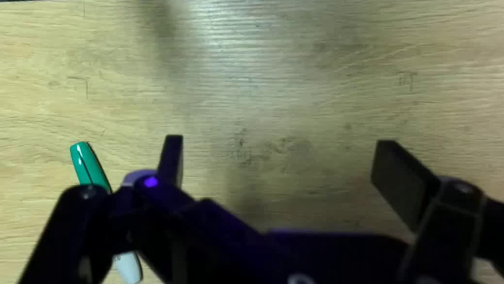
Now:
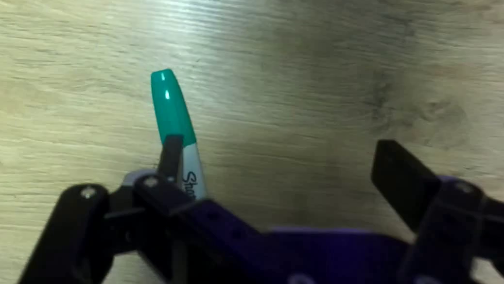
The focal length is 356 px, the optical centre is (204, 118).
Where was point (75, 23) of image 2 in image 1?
[21, 117]
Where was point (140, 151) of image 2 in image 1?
hidden
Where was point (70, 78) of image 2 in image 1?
[24, 154]
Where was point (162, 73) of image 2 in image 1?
[77, 144]
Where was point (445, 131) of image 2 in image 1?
[297, 160]
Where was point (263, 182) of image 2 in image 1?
hidden
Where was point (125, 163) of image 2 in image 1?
hidden
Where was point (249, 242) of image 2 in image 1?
on the gripper
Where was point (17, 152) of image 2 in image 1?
[0, 209]
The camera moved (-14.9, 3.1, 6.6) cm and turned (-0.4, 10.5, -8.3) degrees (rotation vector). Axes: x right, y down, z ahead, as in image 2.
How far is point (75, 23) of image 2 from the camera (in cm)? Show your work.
Match in image 1: (21, 117)
Lens distortion: small
Corrected for the turn = (21, 117) rotated by (0.4, -10.5, 8.3) degrees = (-68, 79)
Parallax in x = -68 - 75 = -143 px
Pixels from centre = -68 - 204 = -272 px
Depth = (focal length * move right - pixels from centre * move ahead) / parallax = (356 * (-14.9) - (-272) * 6.6) / (-143) = (-5304.4 - (-1795.2)) / (-143) = -3509.2 / (-143) = 24.5 cm
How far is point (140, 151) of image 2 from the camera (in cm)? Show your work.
Match in image 1: hidden, so can't triangulate
Estimated depth ~ 25.0 cm
